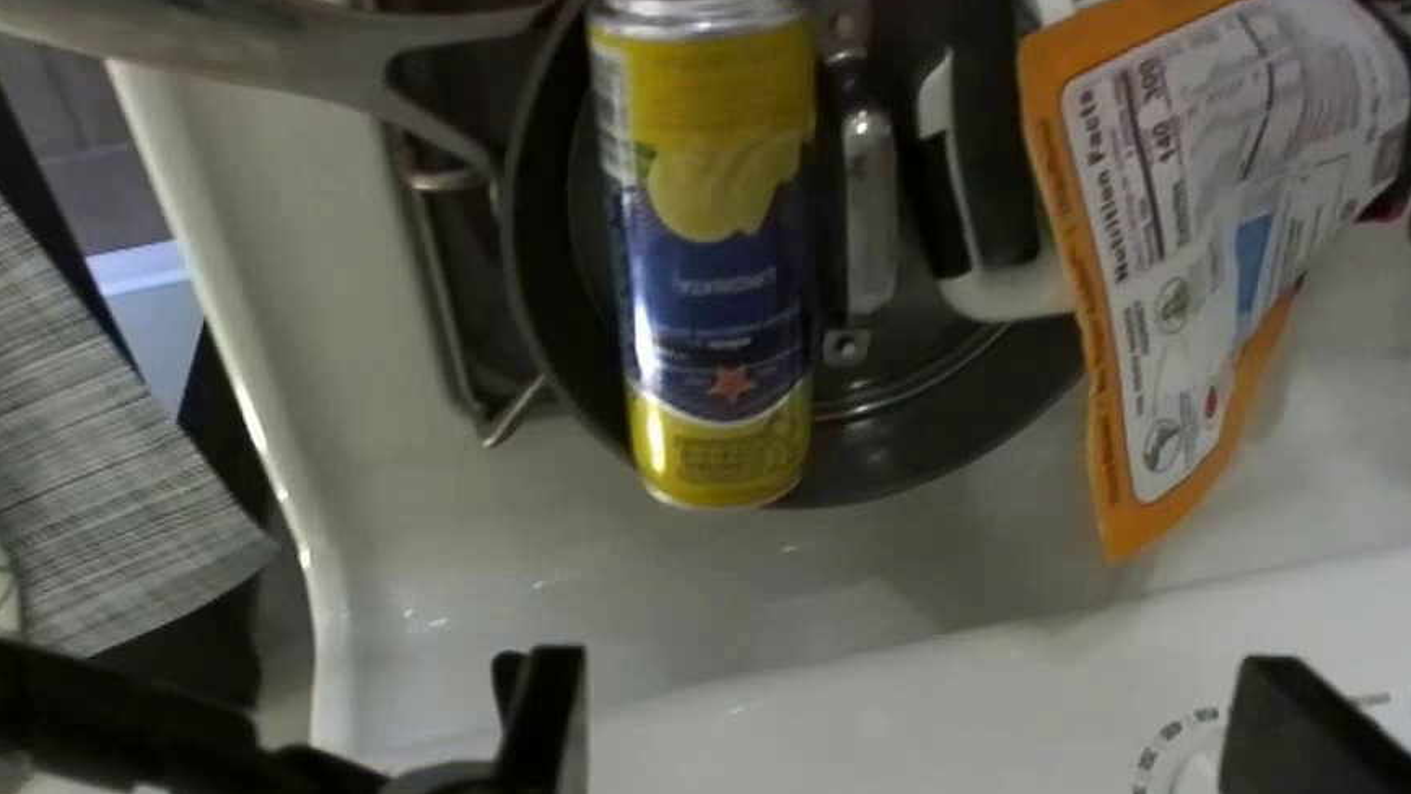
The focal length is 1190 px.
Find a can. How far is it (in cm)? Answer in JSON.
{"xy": [705, 57], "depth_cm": 27.8}
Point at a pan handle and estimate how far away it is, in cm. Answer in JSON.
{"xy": [241, 33], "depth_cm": 26.5}
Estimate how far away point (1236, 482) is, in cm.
47.8
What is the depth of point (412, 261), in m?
0.411
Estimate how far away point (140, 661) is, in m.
0.708
